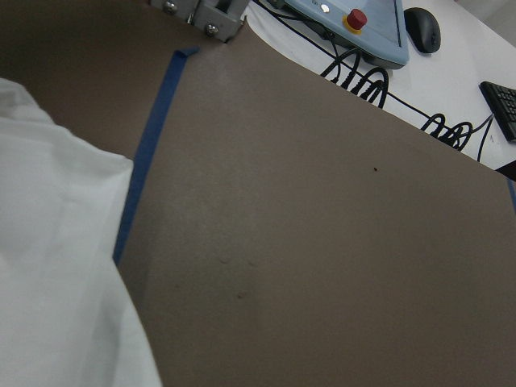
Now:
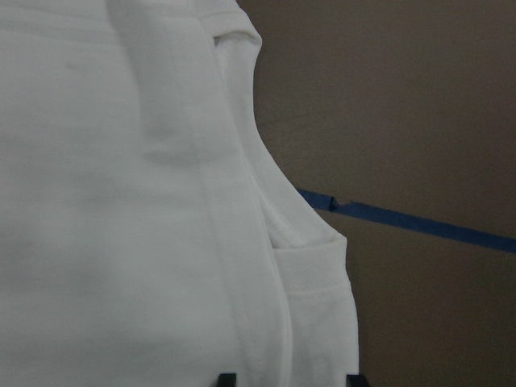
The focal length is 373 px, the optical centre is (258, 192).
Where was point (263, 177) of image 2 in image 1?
out of view
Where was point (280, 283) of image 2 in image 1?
out of view
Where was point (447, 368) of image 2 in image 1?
out of view
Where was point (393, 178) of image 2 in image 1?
out of view
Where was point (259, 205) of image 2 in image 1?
out of view
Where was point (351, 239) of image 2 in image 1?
out of view
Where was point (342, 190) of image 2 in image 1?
out of view
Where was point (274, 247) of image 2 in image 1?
out of view
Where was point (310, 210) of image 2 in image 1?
out of view
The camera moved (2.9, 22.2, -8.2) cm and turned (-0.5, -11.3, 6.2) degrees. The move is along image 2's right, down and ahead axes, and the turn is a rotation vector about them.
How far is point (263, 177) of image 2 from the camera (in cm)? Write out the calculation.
In image 1: out of view, so can't triangulate
Depth ~ 20.2 cm
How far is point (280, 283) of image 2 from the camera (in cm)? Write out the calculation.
In image 1: out of view, so can't triangulate
Depth ~ 17.5 cm
